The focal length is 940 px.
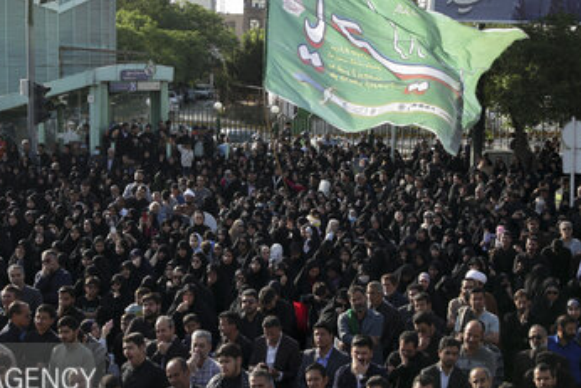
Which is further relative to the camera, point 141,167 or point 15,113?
point 15,113

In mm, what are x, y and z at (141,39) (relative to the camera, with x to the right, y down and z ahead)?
(-9689, -10072, 60828)

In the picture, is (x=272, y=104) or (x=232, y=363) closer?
(x=232, y=363)

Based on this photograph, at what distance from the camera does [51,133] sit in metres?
26.4

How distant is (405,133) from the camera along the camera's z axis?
3248cm

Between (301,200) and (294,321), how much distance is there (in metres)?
5.90

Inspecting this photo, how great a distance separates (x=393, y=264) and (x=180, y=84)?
56.4 metres

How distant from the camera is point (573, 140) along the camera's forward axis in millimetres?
14495

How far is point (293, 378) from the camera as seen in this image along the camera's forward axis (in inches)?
306

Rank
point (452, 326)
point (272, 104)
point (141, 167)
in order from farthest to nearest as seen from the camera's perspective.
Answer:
point (272, 104) → point (141, 167) → point (452, 326)

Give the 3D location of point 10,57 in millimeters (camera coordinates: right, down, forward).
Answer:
(-9716, -4727, 32257)

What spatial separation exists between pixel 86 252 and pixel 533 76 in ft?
45.4

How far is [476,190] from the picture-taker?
54.8 feet

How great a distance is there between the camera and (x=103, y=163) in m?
19.9

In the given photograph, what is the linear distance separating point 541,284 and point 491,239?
328 cm

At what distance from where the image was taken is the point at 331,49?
1577cm

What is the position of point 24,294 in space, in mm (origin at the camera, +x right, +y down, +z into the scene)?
(-2618, 992, 9155)

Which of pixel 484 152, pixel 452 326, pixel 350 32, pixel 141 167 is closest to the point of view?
pixel 452 326

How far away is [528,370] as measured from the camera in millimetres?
7463

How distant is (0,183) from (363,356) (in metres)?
11.4

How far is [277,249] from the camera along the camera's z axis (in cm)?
1199

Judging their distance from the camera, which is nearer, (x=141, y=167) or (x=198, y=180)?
(x=198, y=180)

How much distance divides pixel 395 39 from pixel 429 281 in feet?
22.6
